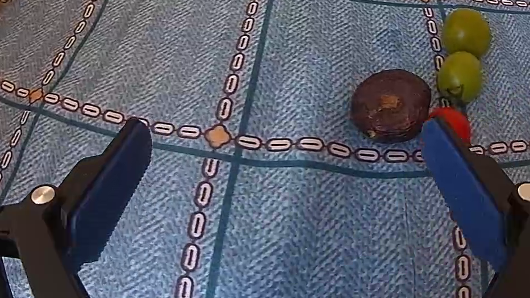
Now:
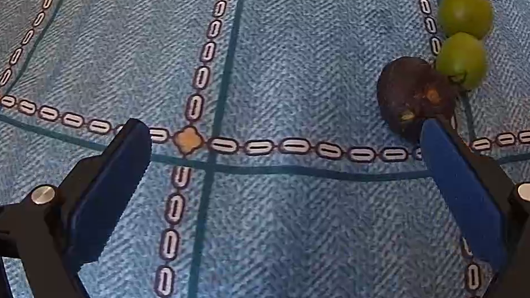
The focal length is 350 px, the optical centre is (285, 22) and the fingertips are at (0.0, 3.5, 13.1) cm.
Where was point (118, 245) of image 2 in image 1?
[150, 225]
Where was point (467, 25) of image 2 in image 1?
[468, 44]
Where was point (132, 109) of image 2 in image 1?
[168, 109]
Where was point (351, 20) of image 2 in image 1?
[364, 38]
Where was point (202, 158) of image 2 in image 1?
[229, 152]
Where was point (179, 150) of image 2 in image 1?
[209, 145]
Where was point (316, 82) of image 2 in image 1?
[331, 91]
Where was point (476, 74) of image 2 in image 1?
[472, 87]
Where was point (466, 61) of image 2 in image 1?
[463, 76]
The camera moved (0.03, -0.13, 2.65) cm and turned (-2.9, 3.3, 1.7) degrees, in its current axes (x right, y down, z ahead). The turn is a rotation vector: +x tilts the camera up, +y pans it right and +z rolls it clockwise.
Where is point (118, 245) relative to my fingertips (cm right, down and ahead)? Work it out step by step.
Same point in image 1: (150, 225)
Lens distortion: too large to triangulate
Depth: about 11.1 cm
Right of the camera: about -6.9 cm
Down from the camera: about 9.2 cm
Offset = (right, down, depth) - fingertips = (-6.9, 9.2, 11.1) - (0.0, 3.5, 13.1) = (-6.9, 5.7, -2.0) cm
Between the fingers? no
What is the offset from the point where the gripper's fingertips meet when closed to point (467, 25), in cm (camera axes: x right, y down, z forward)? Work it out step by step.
Same point in image 1: (468, 44)
Lens distortion: too large to triangulate
Depth: about 17.7 cm
Right of the camera: about 10.2 cm
Down from the camera: about 0.1 cm
Offset = (right, down, depth) - fingertips = (10.2, 0.1, 17.7) - (0.0, 3.5, 13.1) = (10.2, -3.4, 4.6) cm
Between the fingers? no
